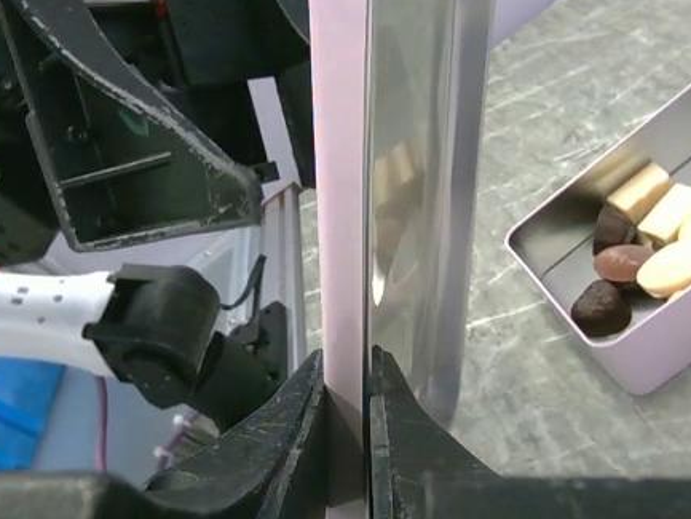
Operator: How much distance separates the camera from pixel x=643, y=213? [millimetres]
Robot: 370
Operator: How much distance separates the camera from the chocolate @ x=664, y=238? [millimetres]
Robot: 343
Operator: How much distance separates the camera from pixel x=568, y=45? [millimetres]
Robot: 552
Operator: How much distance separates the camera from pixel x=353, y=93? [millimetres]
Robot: 93
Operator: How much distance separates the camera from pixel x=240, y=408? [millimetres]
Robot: 488
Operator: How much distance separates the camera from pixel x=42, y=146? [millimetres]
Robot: 209
